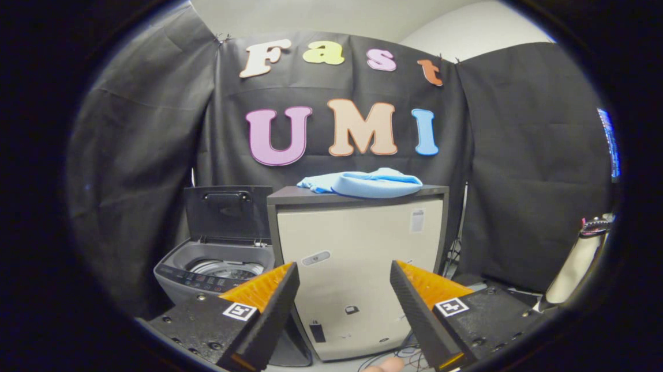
### Give the depth of the spot at pixel <303, 243> relative to the camera.
34 cm

### Say how far the light blue garment at <365, 182> is from the spot at pixel <291, 215>.
15 cm

### What's the range from the camera to the small grey top-loading washing machine?
52 cm

### What's the distance to the spot at pixel <289, 94> from the camera position?
77 cm

### Where in the image do you see a beige cabinet, and how far from the camera (in centimetres)?
<356, 260>, 36 cm

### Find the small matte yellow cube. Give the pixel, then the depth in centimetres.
I can't find the small matte yellow cube in this picture.

